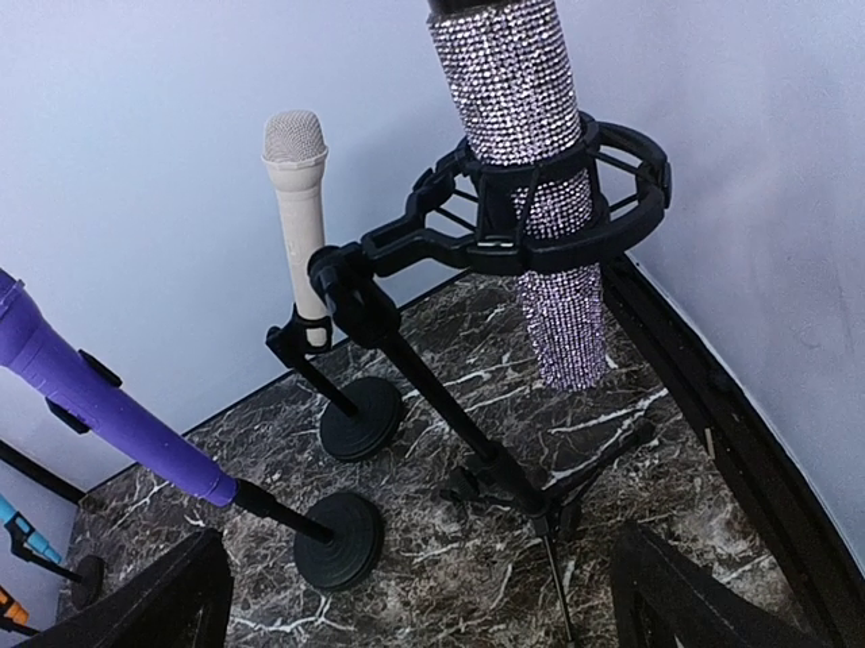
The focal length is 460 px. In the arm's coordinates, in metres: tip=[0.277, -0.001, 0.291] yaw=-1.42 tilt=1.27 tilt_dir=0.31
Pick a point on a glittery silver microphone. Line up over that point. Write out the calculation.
Glittery silver microphone: pixel (503, 53)
Where the gripper would land: (600, 636)
Gap right in the picture: about 0.056 m (measured in the arm's xy plane; from this camera angle, the point appears left of the landing spot)
Gap up in the picture: about 0.109 m
Picture right, in the arm's axes = (cos(yaw), sin(yaw)) = (cos(-1.42), sin(-1.42)) = (0.150, -0.989)
Picture up, in the arm's axes = (-sin(yaw), cos(yaw)) = (0.989, 0.150)
Move = gap right * picture right + gap up * picture up = 0.056 * (0.150, -0.989) + 0.109 * (0.989, 0.150) = (0.116, -0.039) m
Target = tip + move = (0.277, -0.001) + (0.116, -0.039) = (0.393, -0.040) m
Length of the move = sqrt(0.116^2 + (-0.039)^2) = 0.122 m
Lined up before moving (within 0.02 m)? 0.122 >= 0.02, so no
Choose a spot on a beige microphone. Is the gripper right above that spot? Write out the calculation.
Beige microphone: pixel (295, 151)
Where the gripper would land: (600, 636)
Gap right in the picture: about -0.089 m
Gap up in the picture: about 0.270 m
Picture right, in the arm's axes = (cos(yaw), sin(yaw)) = (cos(-1.42), sin(-1.42)) = (0.150, -0.989)
Picture up, in the arm's axes = (-sin(yaw), cos(yaw)) = (0.989, 0.150)
Move = gap right * picture right + gap up * picture up = -0.089 * (0.150, -0.989) + 0.270 * (0.989, 0.150) = (0.254, 0.129) m
Target = tip + move = (0.277, -0.001) + (0.254, 0.129) = (0.531, 0.128) m
Length of the move = sqrt(0.254^2 + 0.129^2) = 0.285 m
Lined up (within 0.02 m)? 0.285 >= 0.02, so no
